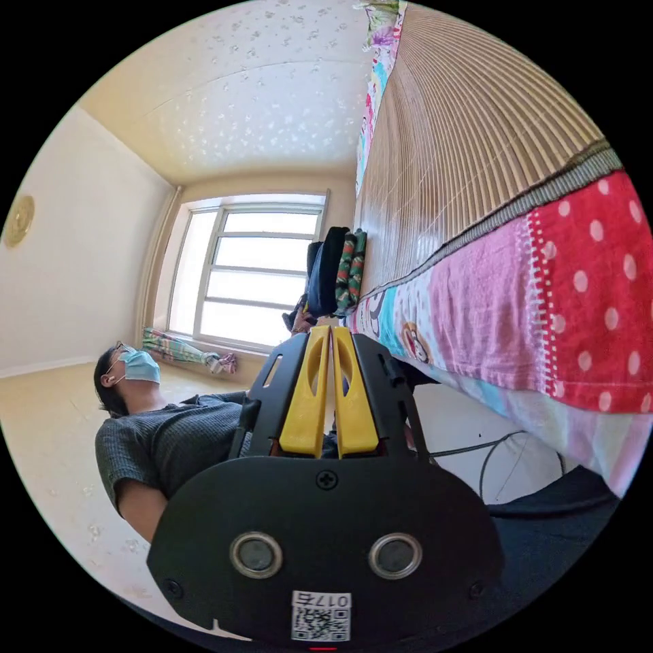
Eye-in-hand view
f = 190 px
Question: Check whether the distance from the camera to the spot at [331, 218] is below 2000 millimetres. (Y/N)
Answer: Y.

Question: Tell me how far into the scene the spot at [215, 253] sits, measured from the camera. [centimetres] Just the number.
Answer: 188.7

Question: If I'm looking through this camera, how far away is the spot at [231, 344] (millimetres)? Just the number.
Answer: 1885

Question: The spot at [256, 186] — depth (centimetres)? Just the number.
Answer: 162.2

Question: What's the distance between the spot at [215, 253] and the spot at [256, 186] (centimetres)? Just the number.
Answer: 89.3

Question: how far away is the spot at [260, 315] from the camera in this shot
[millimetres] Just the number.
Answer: 1899

